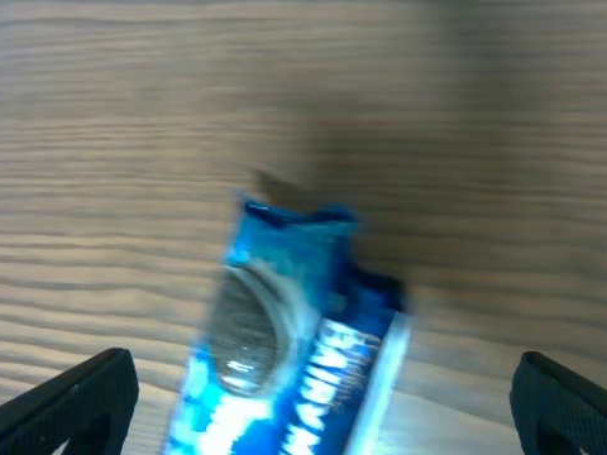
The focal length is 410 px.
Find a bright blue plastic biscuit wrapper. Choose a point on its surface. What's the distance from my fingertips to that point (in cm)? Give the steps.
Where the fingertips would meet: pixel (316, 373), depth ≈ 9.5 cm
Bright blue plastic biscuit wrapper: pixel (299, 351), depth ≈ 15.1 cm
Ahead = object depth - fingertip depth = 15.1 - 9.5 = 5.6 cm
Right of the fingertips ≈ -0.7 cm
Down from the fingertips ≈ 1.2 cm
Distance = √(ahead² + right² + down²) = √(5.6² + (-0.7)² + 1.2²) = 5.8 cm
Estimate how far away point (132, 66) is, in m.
0.213
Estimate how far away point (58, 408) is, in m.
0.070
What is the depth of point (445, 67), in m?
0.187
